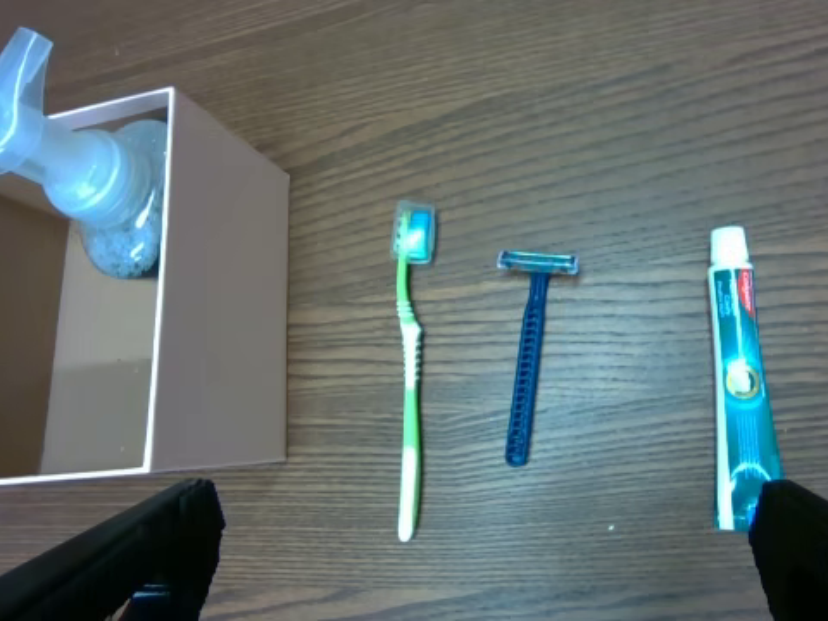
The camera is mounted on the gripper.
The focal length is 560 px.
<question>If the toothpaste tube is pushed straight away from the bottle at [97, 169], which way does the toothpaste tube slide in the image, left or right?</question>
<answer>right</answer>
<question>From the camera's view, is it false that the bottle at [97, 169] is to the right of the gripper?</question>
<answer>yes</answer>
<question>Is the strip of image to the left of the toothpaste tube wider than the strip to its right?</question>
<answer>yes</answer>
